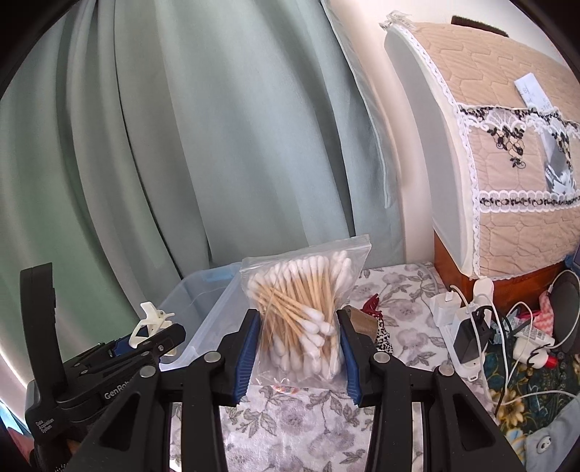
the spot at pixel 452,336 / the spot at pixel 296,411 distance (cm)	29
the spot at pixel 292,93/the spot at pixel 452,336 closer to camera	spot at pixel 452,336
the spot at pixel 360,123 depth from viewpoint (cm)	36
the spot at pixel 371,159 depth from viewpoint (cm)	41
direct distance the spot at pixel 292,93–the spot at pixel 411,211 (cm)	38
the spot at pixel 411,211 z-depth (cm)	48
